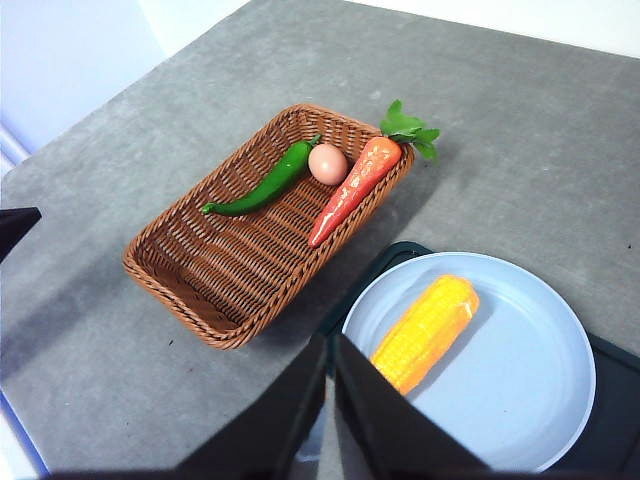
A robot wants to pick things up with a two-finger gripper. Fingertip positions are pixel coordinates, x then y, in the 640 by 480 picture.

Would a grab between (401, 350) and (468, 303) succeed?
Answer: No

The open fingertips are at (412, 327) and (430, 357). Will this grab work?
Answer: No

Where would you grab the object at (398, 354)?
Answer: [[399, 313], [460, 358]]

